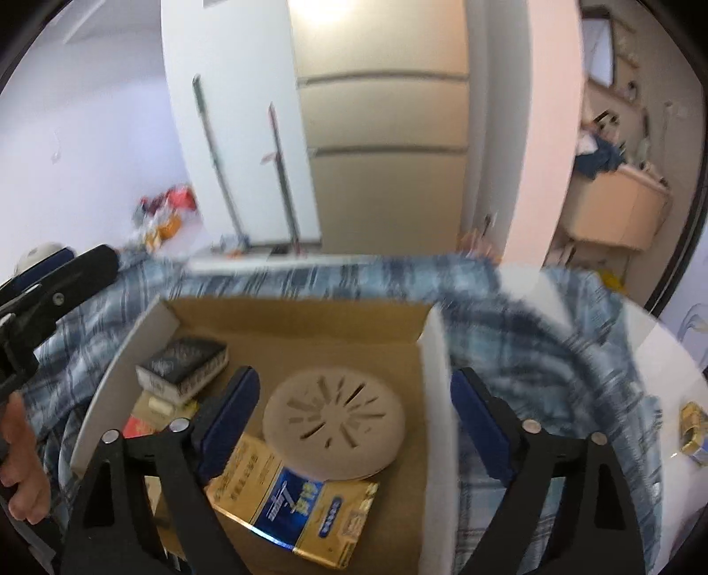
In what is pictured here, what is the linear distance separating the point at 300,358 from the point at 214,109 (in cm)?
154.7

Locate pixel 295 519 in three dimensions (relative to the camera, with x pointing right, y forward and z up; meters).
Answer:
(-0.030, 0.104, -0.117)

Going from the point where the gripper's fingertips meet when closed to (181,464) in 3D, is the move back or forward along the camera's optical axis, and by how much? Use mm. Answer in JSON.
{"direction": "back", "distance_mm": 78}

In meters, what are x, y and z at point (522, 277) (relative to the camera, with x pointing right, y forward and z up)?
(0.190, 0.263, 0.020)

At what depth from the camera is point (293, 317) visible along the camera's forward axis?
206mm

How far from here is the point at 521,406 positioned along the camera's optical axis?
151 millimetres

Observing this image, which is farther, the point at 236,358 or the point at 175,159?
the point at 175,159

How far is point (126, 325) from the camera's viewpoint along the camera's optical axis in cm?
22.9

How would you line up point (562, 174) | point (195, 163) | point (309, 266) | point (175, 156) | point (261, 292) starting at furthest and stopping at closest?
point (175, 156)
point (195, 163)
point (562, 174)
point (309, 266)
point (261, 292)

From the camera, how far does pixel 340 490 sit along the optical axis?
0.12 m

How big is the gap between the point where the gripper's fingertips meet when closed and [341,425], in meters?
0.04

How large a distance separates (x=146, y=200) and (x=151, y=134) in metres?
0.78

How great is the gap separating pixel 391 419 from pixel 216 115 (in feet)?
5.32

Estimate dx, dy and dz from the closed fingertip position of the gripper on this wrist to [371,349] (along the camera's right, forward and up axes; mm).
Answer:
(13, 75, -5)

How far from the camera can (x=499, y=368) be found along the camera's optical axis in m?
0.18

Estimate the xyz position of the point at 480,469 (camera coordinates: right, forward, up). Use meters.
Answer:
(0.080, 0.131, -0.109)

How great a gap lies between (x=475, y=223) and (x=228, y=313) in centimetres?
145.4

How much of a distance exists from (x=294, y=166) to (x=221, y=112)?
53.8 cm

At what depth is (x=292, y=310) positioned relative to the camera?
7.95 inches

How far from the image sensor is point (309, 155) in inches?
31.74

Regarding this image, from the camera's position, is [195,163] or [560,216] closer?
[560,216]

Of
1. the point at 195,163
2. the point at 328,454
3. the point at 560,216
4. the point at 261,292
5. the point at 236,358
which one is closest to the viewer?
the point at 328,454

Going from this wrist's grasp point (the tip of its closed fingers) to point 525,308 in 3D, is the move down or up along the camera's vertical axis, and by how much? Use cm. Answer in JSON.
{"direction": "up", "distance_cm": 2.6}

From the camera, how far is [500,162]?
96.7 centimetres

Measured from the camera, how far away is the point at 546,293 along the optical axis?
9.57 inches

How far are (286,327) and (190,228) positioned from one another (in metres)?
2.49

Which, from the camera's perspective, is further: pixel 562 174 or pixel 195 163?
pixel 195 163
